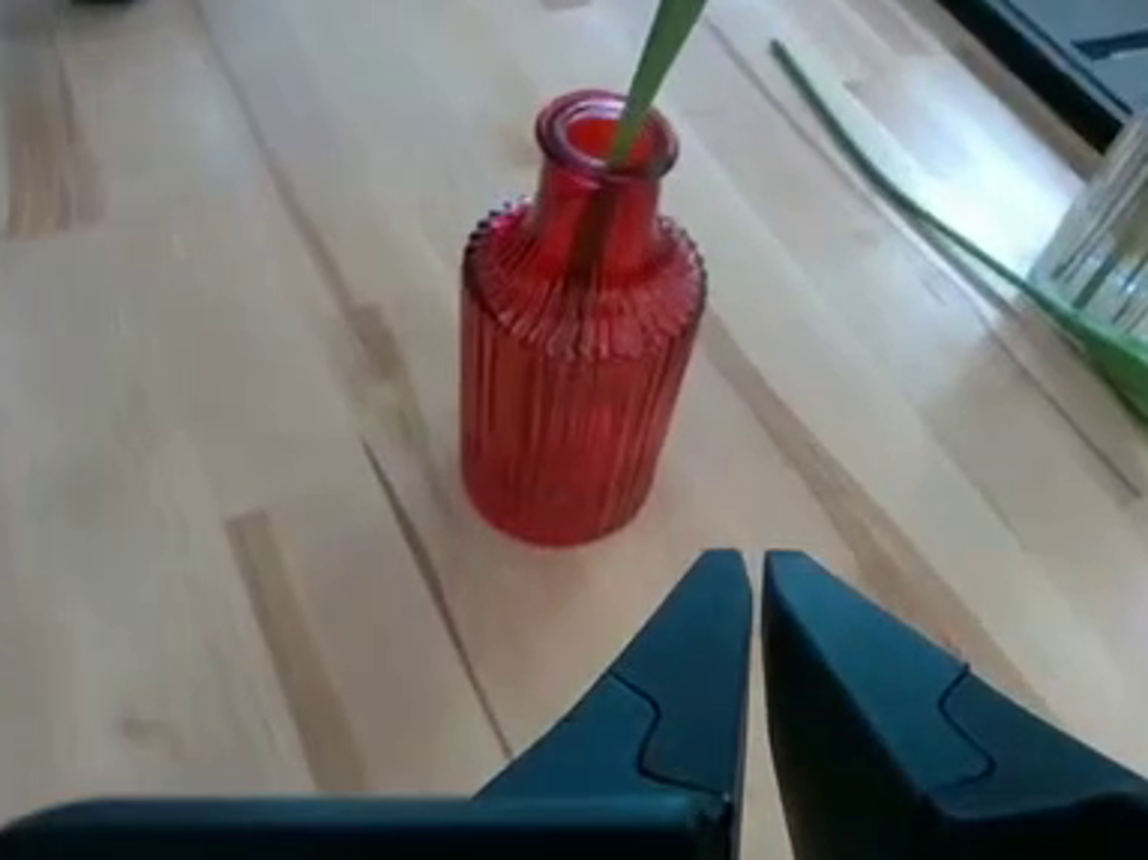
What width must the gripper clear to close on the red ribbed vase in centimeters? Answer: about 6cm
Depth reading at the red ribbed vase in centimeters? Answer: about 21cm
